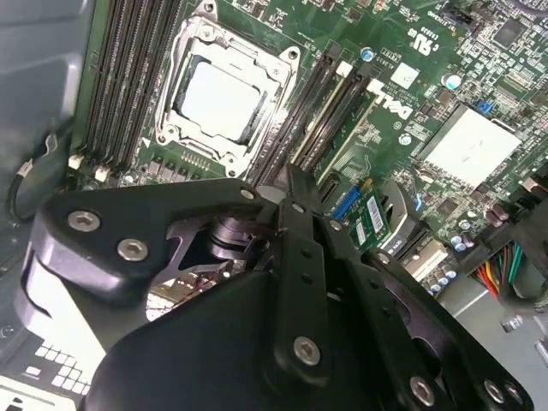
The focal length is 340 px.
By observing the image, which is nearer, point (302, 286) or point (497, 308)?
point (302, 286)

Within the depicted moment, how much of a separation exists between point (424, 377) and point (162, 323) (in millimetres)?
55

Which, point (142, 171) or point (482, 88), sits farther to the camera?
point (142, 171)

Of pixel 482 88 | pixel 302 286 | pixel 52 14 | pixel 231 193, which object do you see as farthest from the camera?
pixel 482 88

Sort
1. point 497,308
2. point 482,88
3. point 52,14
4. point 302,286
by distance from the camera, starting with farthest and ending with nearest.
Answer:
point 497,308 → point 482,88 → point 52,14 → point 302,286

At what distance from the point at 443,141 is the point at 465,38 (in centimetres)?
6.0

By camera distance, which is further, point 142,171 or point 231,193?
point 142,171

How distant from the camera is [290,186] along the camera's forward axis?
145mm

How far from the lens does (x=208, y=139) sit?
23.5cm

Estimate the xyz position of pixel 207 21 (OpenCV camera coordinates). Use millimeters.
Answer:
(-38, -106, 197)

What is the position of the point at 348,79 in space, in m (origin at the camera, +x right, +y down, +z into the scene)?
(0.046, -0.076, 0.207)

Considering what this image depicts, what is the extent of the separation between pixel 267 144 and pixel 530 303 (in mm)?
197

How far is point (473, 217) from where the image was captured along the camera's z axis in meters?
0.256

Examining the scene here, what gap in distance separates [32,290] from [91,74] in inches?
7.66

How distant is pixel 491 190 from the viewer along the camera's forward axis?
24.3cm

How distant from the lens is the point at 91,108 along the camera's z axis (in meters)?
0.233

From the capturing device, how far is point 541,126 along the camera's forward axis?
21.6 centimetres

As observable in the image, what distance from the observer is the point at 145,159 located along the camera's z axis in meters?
0.256

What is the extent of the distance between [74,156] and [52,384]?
148 mm

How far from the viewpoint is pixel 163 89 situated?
224 mm

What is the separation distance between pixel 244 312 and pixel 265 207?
0.059 m

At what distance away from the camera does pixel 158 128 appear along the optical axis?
237 mm

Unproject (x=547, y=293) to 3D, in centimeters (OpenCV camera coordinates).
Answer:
(16.7, 5.5, 20.4)
